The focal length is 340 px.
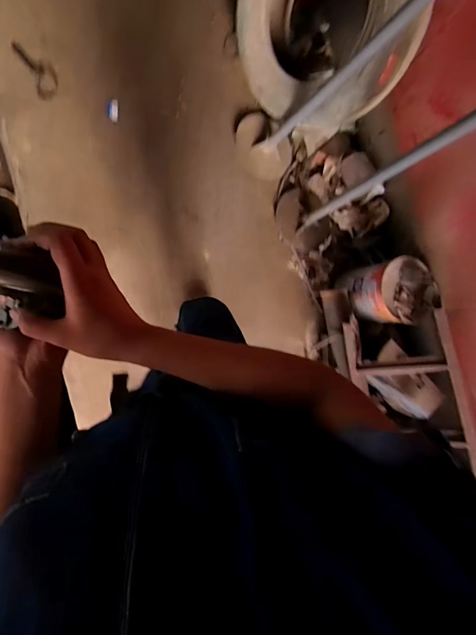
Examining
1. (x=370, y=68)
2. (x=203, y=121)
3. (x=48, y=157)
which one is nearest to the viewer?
(x=370, y=68)

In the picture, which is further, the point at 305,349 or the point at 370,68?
the point at 305,349

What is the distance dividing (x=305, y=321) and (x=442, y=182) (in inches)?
29.06

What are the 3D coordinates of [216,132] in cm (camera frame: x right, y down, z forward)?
(-8.8, -77.0, 141.2)

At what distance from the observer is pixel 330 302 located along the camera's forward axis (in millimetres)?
1399

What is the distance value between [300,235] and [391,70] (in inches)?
24.49

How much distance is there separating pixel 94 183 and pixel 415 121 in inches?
47.04

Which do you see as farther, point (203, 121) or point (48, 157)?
point (203, 121)

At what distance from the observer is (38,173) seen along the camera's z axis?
1272 millimetres

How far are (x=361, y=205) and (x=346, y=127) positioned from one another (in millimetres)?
331

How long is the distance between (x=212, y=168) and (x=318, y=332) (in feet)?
2.747

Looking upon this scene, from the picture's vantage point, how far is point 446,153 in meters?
1.233

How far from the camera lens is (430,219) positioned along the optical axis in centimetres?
137.9

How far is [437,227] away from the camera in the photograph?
4.444 feet

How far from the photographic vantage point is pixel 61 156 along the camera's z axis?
127.0 centimetres

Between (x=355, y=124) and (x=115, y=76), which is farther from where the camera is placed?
(x=355, y=124)

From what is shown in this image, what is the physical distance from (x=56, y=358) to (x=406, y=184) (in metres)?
1.541

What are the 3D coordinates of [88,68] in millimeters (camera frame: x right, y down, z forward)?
(-580, -966, 1321)

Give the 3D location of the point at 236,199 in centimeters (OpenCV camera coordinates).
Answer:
(-0.8, -49.6, 142.4)

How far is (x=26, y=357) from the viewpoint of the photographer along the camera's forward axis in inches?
13.02

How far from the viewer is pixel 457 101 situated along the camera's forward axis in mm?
1034

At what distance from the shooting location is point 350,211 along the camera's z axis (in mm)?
1438

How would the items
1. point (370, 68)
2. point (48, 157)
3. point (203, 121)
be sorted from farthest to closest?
point (203, 121), point (48, 157), point (370, 68)
